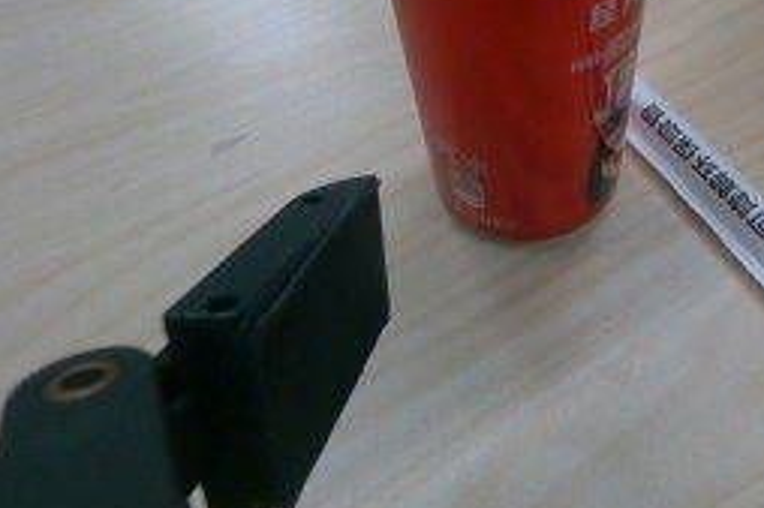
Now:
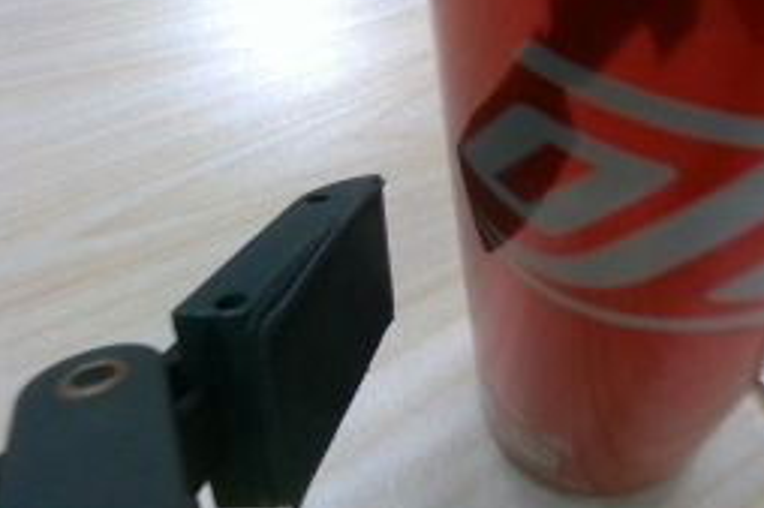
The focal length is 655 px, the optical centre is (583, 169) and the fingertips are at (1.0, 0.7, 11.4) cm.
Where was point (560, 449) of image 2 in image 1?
[483, 174]
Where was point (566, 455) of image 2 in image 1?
[488, 181]
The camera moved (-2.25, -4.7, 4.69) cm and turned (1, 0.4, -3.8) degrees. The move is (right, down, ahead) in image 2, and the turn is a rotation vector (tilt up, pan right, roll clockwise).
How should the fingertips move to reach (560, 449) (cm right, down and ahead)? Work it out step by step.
In image 1: (483, 174)
Lens distortion: small
With the camera's turn undone = (483, 174) rotated by (-1, -0.4, 3.8) degrees = (478, 179)
Parallax in y = 179 - 449 = -270 px
Pixels from centre = 179 - 169 = 10 px
Depth = (focal length * move down - pixels from centre * move ahead) / parallax = (655 * (-4.7) - 10 * 4.69) / (-270) = (-3078.5 - 46.9) / (-270) = -3125.4 / (-270) = 11.6 cm
Right of the camera = (x - centre x) * depth / focal length = (560 - 583) * 11.6 / 655 = -0.4 cm
Down from the camera = (y - centre y) * depth / focal length = (449 - 169) * 11.6 / 655 = 5.0 cm
From the fingertips = (right, down, depth) - fingertips = (-0.4, 5.0, 11.6) - (1.0, 0.7, 11.4) = (-1.4, 4.3, 0.2) cm
Would the fingertips close on that exact spot? no
